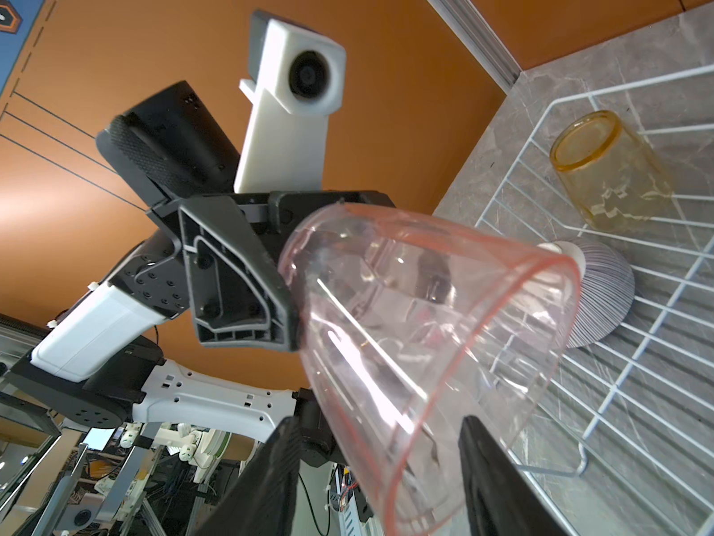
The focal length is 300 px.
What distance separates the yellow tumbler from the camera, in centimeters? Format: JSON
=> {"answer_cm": 28}
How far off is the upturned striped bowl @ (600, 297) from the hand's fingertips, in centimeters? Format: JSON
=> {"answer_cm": 26}
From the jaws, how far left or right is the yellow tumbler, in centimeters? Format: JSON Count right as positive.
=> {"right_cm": 21}
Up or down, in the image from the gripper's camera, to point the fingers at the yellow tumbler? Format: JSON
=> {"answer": "up"}
